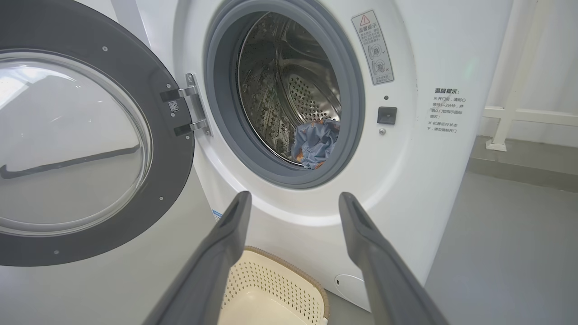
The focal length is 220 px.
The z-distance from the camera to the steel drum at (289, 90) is 0.763 meters.
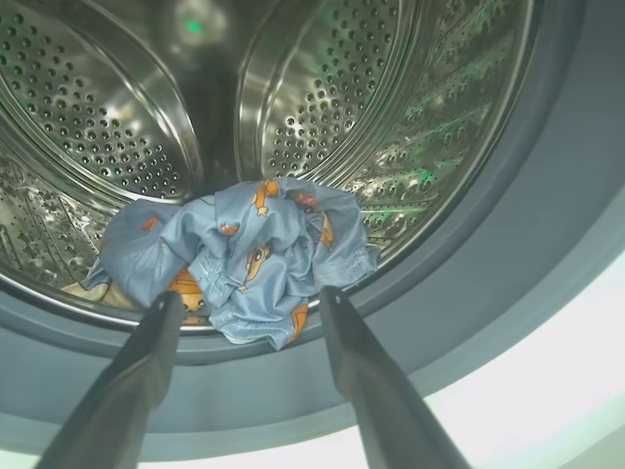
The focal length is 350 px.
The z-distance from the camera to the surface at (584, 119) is 0.142 meters.
